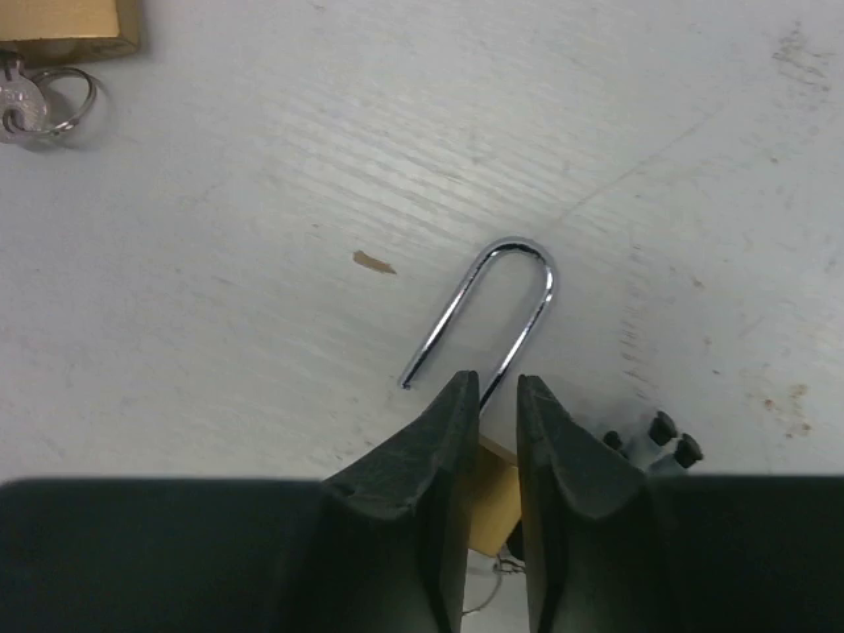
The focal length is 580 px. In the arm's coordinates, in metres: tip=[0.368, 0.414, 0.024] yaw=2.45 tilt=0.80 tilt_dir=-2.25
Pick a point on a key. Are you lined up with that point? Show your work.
Key: pixel (8, 98)
Going straight down, the gripper lands at: (497, 376)
Gap right in the image ≈ -0.129 m
Gap up in the image ≈ 0.075 m
Image right, in the arm's axes = (cos(yaw), sin(yaw)) = (cos(2.45), sin(2.45)) = (-0.770, 0.638)
Image up, in the arm's axes = (-sin(yaw), cos(yaw)) = (-0.638, -0.770)
Move = gap right × image right + gap up × image up = -0.129 × (-0.770, 0.638) + 0.075 × (-0.638, -0.770) = (0.051, -0.140) m
Goal = tip + move = (0.368, 0.414) + (0.051, -0.140) = (0.419, 0.274) m
Distance to move = √(0.051² + (-0.140)²) = 0.149 m
Lined up (within 0.02 m)? 0.149 ≥ 0.02, so no
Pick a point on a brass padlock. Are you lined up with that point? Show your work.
Brass padlock: pixel (58, 32)
Going straight down, the gripper lands at: (497, 376)
Gap right in the image ≈ -0.107 m
Gap up in the image ≈ 0.089 m
Image right, in the arm's axes = (cos(yaw), sin(yaw)) = (cos(2.45), sin(2.45)) = (-0.770, 0.638)
Image up, in the arm's axes = (-sin(yaw), cos(yaw)) = (-0.638, -0.770)
Move = gap right × image right + gap up × image up = -0.107 × (-0.770, 0.638) + 0.089 × (-0.638, -0.770) = (0.026, -0.137) m
Goal = tip + move = (0.368, 0.414) + (0.026, -0.137) = (0.394, 0.277) m
Distance to move = √(0.026² + (-0.137)²) = 0.139 m
Lined up (within 0.02 m)? 0.139 ≥ 0.02, so no
